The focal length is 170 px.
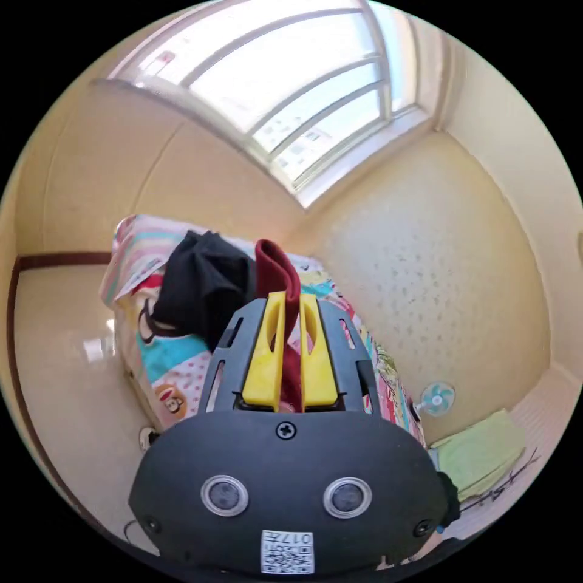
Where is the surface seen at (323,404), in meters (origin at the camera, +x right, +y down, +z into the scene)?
(0.012, 0.044, 0.061)

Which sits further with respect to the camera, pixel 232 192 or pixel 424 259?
pixel 424 259

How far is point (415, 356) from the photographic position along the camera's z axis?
1574 mm

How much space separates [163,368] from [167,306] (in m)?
0.12

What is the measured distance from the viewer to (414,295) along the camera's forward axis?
153.2cm

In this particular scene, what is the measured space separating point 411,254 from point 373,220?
20.92 inches

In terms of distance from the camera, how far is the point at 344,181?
1.48m

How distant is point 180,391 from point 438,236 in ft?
7.15

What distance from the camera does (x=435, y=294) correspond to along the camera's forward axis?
4.695 feet

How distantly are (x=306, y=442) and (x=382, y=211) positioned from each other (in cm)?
200.2

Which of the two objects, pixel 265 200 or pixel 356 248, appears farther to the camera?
pixel 356 248

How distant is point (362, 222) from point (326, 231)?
0.41 metres

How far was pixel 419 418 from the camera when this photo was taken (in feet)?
4.13

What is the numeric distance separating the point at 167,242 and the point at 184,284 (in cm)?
19.0

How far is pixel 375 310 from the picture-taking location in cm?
172.7

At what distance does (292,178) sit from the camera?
1489 millimetres

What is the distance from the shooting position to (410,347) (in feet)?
5.22

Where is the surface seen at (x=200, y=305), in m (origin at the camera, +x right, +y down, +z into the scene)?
(-0.187, 0.016, 0.312)

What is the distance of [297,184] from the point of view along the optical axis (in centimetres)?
150.9

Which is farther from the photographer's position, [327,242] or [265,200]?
[327,242]

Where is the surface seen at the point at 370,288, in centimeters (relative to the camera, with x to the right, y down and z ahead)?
(81.2, -9.4, 171.7)
